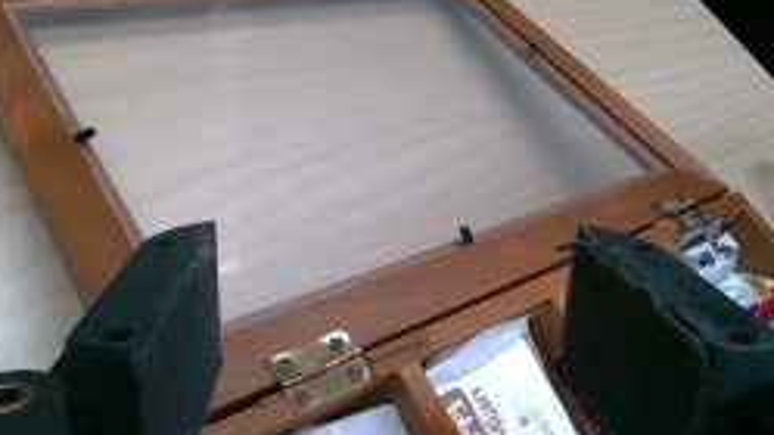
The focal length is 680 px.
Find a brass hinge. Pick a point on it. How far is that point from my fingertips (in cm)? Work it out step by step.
Where the fingertips would meet: pixel (396, 287), depth: about 11.4 cm
Brass hinge: pixel (318, 371), depth: about 16.8 cm
Ahead = object depth - fingertip depth = 16.8 - 11.4 = 5.4 cm
Right of the fingertips: about -1.5 cm
Down from the fingertips: about 2.4 cm
Straight-line distance = sqrt(ahead^2 + right^2 + down^2) = sqrt(5.4^2 + (-1.5)^2 + 2.4^2) = 6.1 cm
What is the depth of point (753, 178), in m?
0.402
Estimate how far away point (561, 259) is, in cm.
22.4
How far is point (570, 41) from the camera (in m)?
0.406
